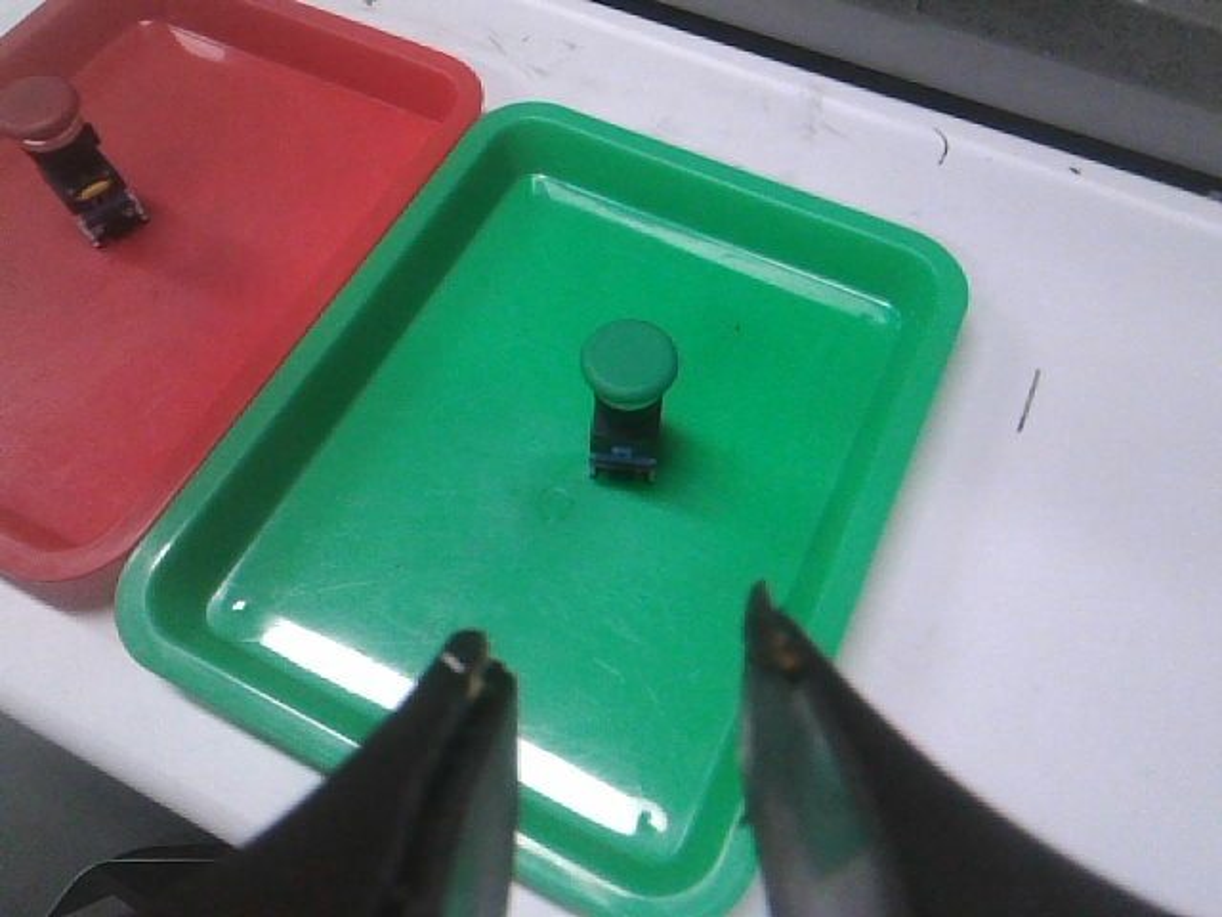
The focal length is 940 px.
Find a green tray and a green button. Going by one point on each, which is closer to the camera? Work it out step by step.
Green tray: at (401, 497), depth ≈ 41.0 cm
Green button: at (631, 358), depth ≈ 35.8 cm
Depths: 35.8 < 41.0
Answer: green button
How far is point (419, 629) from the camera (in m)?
0.382
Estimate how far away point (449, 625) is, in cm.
38.3
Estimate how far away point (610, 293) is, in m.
0.468
